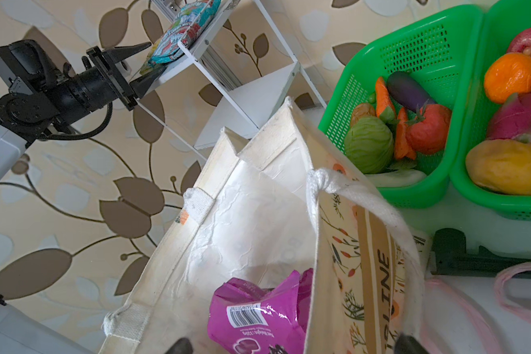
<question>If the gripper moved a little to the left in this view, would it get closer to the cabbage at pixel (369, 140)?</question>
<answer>no</answer>
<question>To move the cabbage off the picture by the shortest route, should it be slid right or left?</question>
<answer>right</answer>
